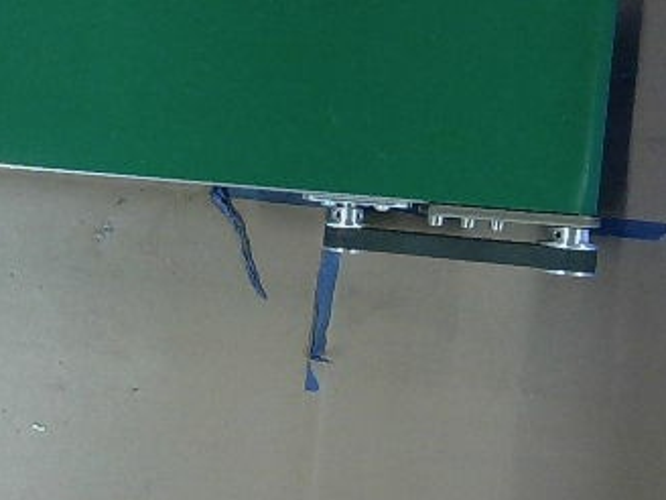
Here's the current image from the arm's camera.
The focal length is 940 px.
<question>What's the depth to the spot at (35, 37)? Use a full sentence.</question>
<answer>The camera is separated from the spot at (35, 37) by 0.404 m.</answer>
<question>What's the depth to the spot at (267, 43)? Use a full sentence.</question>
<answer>The camera is separated from the spot at (267, 43) by 0.413 m.</answer>
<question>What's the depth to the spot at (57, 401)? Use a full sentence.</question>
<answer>The camera is separated from the spot at (57, 401) by 0.485 m.</answer>
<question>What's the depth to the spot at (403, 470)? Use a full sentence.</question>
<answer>The camera is separated from the spot at (403, 470) by 0.504 m.</answer>
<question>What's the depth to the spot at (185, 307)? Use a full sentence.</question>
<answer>The camera is separated from the spot at (185, 307) by 0.488 m.</answer>
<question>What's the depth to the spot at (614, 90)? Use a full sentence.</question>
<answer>The camera is separated from the spot at (614, 90) by 0.500 m.</answer>
